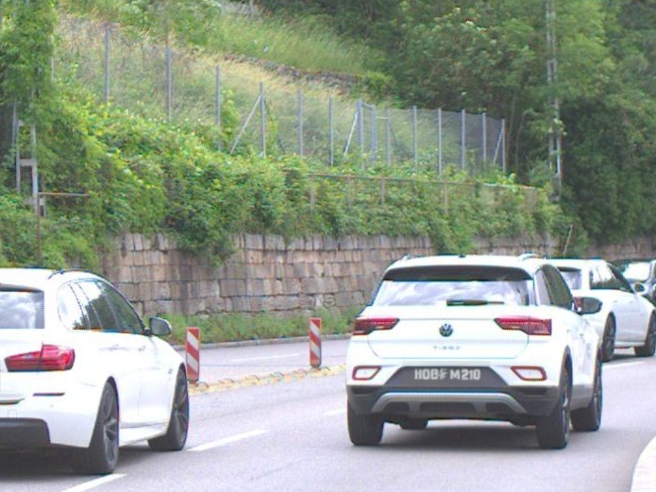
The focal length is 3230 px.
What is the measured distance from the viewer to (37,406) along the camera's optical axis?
2129cm

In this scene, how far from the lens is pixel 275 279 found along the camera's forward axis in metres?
59.7

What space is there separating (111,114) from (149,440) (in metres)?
32.0

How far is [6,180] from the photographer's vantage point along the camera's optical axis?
5154cm

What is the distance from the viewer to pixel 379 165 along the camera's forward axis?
2714 inches

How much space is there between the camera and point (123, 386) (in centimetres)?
2242

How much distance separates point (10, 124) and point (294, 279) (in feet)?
30.3

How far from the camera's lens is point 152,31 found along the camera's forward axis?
206 ft

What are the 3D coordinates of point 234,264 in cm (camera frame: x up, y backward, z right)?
(-34, -5787, -167)

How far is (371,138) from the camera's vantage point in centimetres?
7552

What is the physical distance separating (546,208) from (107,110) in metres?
25.6

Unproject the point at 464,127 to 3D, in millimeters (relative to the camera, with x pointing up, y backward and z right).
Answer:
(2855, -78587, 3286)

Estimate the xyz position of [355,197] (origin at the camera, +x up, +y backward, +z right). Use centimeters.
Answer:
(96, -6502, 55)

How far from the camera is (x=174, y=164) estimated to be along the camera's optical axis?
183 ft

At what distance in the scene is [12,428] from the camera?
21206 millimetres
